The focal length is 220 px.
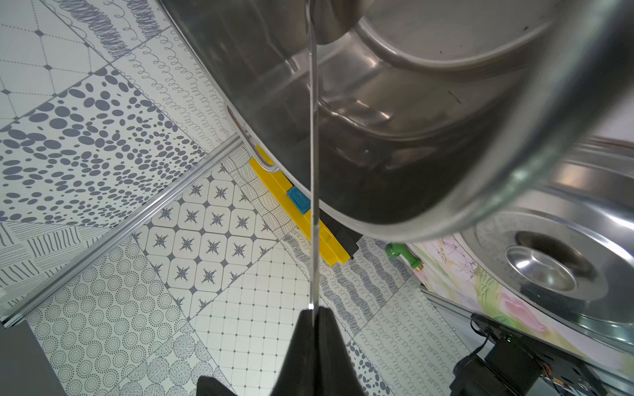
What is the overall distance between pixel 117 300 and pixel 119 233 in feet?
0.606

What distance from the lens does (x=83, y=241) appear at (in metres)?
0.616

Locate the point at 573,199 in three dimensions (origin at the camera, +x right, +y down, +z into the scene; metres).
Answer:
(0.210, 0.005, 0.180)

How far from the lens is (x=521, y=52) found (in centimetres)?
15.2

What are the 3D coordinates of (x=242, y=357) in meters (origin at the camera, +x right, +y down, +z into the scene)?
(-0.210, 0.448, 0.650)

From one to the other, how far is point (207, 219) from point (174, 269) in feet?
0.542

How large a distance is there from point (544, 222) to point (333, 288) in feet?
1.895

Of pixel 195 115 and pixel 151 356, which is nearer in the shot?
pixel 195 115

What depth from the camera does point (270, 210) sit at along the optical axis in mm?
736

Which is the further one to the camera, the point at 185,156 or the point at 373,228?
the point at 185,156

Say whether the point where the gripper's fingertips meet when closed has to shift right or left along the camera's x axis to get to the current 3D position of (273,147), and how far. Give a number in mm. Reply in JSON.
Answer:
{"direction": "left", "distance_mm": 39}

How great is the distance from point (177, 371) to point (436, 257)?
75.4cm

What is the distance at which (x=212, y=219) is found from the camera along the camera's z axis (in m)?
0.716

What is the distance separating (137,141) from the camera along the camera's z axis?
0.492 m

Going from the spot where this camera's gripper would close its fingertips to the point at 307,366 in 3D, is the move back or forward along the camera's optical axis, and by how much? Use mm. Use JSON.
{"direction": "back", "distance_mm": 33}

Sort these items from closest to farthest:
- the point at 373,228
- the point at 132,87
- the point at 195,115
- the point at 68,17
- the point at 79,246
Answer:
1. the point at 373,228
2. the point at 68,17
3. the point at 132,87
4. the point at 195,115
5. the point at 79,246

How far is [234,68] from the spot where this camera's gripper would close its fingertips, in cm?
21.7

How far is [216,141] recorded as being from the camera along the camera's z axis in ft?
2.291

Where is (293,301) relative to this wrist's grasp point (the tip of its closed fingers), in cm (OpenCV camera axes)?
(-6.5, 26.0, 59.2)

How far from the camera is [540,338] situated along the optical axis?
0.355 meters

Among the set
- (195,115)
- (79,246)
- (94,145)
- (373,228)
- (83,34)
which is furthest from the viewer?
(79,246)

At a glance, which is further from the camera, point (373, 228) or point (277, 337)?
point (277, 337)

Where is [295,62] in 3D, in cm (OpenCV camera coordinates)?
(-1.9, -12.6, 23.0)

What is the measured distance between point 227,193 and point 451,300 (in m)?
0.705

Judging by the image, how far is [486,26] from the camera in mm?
160

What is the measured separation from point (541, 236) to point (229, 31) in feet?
1.158

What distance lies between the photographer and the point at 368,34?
0.797 ft
